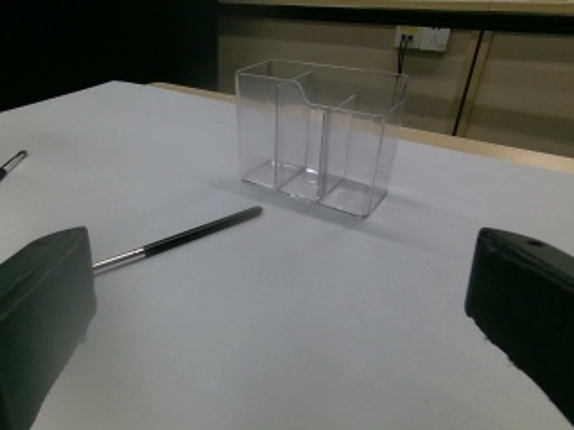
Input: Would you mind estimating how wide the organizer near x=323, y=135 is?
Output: roughly 13.2cm
